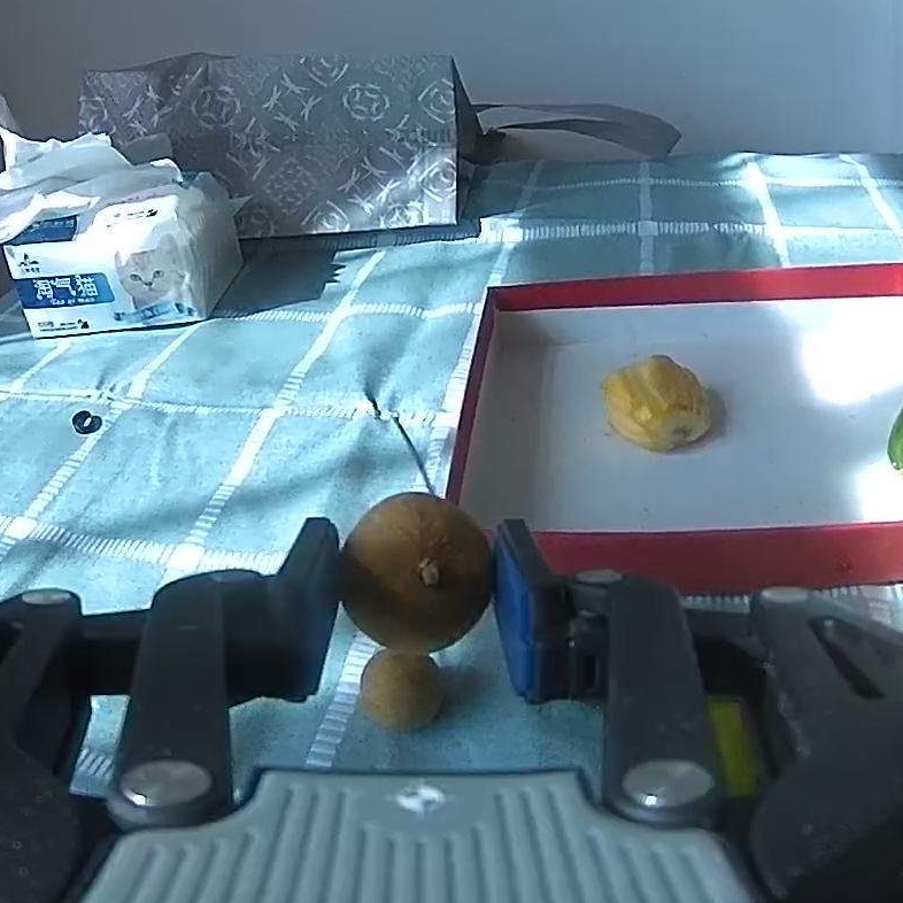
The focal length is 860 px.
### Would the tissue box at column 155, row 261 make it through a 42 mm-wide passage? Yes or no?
No

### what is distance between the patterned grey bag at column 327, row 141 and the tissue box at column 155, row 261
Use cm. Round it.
That's roughly 16 cm.

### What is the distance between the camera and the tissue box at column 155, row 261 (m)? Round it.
0.49 m.

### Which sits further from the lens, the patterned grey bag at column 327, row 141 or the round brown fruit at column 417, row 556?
That's the patterned grey bag.

